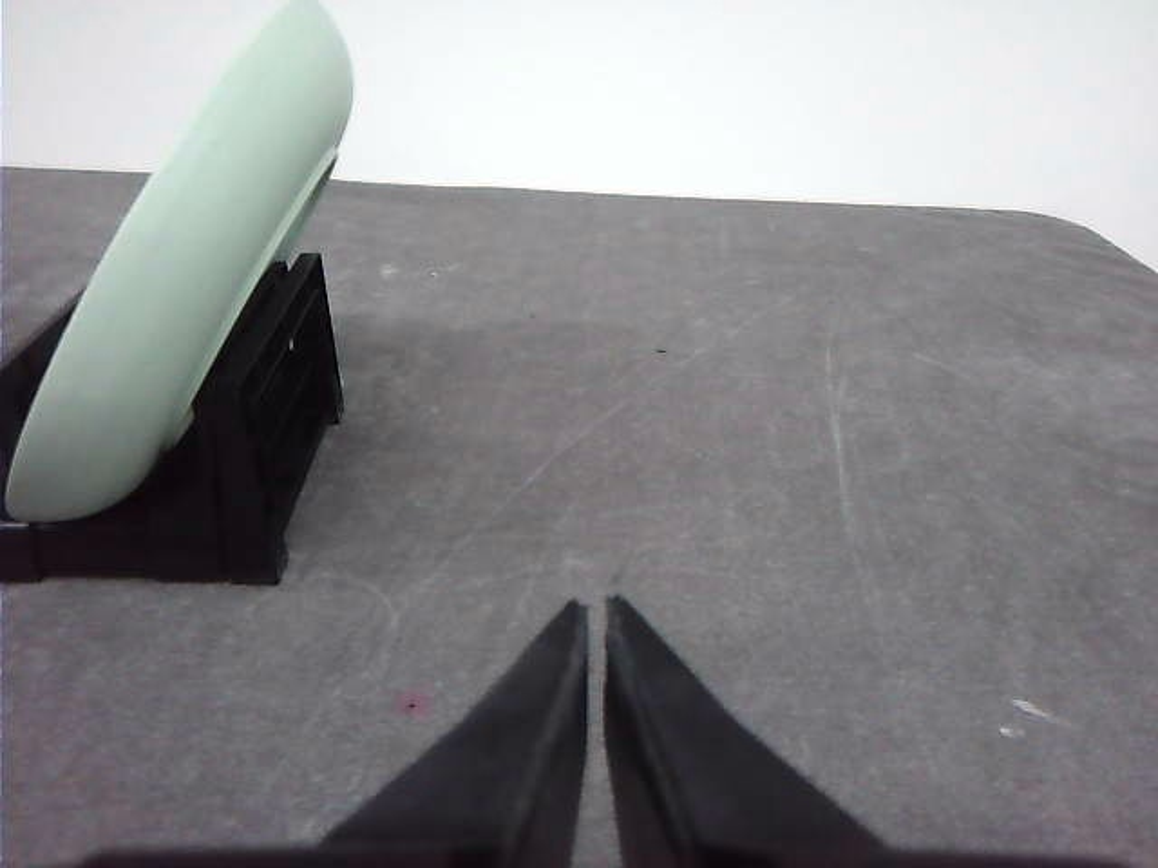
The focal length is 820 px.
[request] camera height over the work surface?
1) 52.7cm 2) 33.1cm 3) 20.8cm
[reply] 3) 20.8cm
